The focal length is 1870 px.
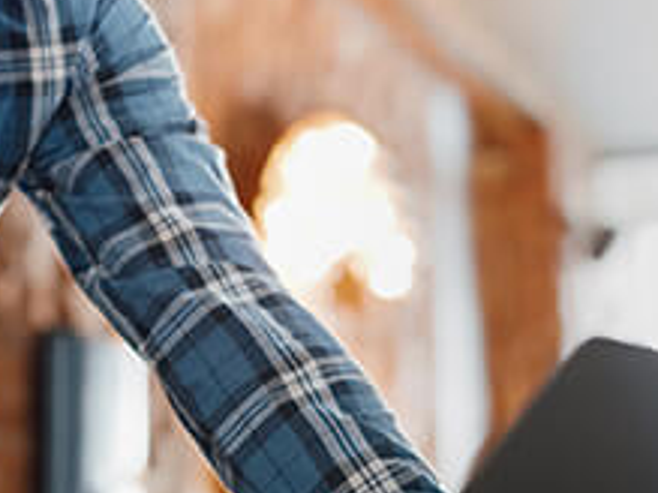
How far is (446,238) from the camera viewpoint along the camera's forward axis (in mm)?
7020

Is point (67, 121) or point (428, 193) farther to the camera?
point (428, 193)

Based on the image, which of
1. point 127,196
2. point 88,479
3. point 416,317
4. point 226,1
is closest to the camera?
point 127,196

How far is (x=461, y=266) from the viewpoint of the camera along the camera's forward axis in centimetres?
729

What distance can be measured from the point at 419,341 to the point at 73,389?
106 inches

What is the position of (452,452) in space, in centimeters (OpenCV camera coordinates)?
(42, 72, 671)

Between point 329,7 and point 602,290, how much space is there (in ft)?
10.8

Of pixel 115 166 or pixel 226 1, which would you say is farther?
pixel 226 1

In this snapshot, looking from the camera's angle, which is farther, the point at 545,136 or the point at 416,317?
the point at 545,136

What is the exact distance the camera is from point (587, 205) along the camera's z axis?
8.36 metres

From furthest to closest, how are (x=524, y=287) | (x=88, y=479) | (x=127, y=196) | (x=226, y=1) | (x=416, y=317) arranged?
(x=524, y=287) → (x=416, y=317) → (x=226, y=1) → (x=88, y=479) → (x=127, y=196)

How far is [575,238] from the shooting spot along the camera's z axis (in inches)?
311

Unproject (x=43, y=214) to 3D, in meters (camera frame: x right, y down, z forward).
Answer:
(-0.22, -0.02, 1.44)

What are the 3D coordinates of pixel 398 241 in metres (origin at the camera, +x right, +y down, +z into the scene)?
(0.18, -0.01, 5.19)

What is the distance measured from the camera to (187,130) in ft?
4.66

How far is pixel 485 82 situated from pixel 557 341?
3.75 feet

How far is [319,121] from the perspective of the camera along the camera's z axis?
16.1ft

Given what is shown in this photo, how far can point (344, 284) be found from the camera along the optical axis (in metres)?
5.00

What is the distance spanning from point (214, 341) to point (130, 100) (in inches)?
9.4

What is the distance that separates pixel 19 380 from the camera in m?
3.68

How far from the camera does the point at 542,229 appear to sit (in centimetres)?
757

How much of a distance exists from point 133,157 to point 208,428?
0.78ft

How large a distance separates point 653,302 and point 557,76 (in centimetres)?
176
